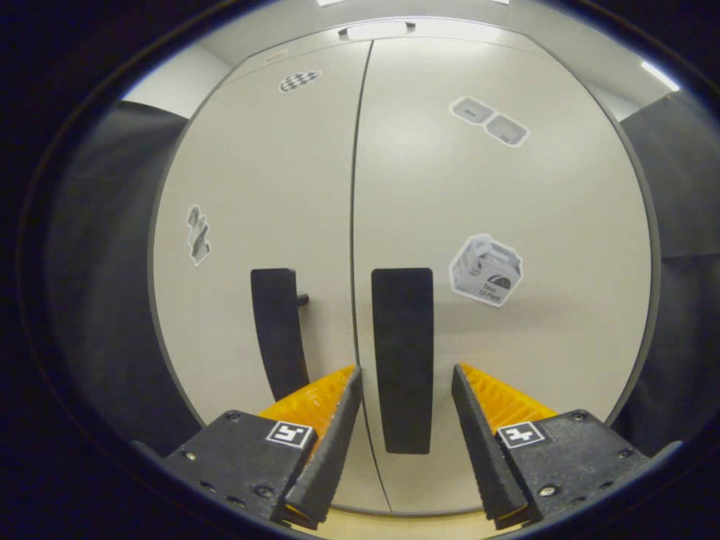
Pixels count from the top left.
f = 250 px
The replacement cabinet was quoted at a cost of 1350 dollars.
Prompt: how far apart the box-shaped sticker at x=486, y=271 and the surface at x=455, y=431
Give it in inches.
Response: 5.8 in

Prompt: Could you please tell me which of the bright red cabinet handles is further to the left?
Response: Neither; the handles are black, not red.

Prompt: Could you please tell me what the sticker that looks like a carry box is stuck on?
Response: The right cabinet door

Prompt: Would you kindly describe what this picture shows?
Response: A gripper with black and orange fingers is in front of a pale two-door cabinet that has black handles and a few grey stickers.

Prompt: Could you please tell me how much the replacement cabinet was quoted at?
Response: The replacement cabinet was quoted at 1350 dollars.

